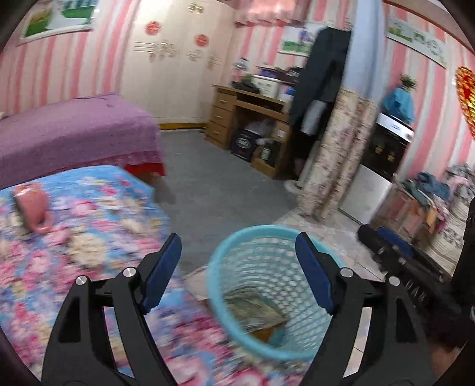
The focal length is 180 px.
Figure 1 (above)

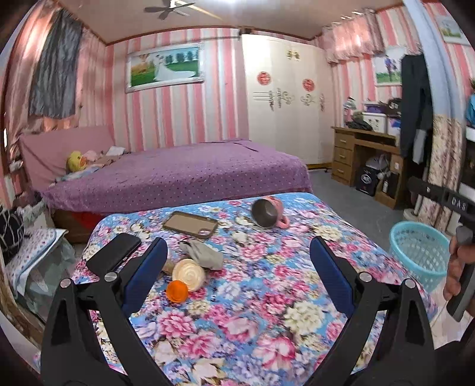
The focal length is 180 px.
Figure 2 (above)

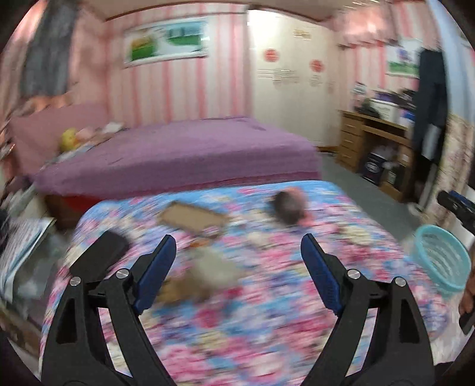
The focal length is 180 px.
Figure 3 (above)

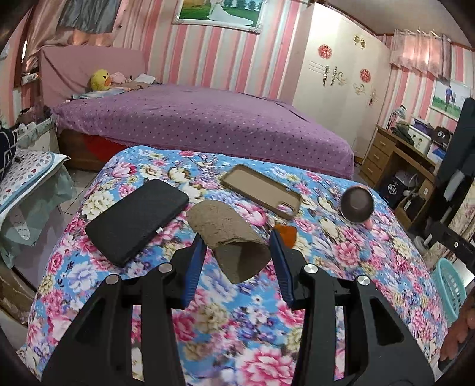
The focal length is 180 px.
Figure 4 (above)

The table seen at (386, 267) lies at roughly 0.23 m from the camera.
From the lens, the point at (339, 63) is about 1.73 m away.
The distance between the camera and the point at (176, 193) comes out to 0.27 m.
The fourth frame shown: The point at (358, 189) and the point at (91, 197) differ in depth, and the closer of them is the point at (91, 197).
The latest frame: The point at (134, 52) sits 1.73 m from the camera.
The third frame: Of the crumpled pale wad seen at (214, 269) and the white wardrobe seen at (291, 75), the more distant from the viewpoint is the white wardrobe.
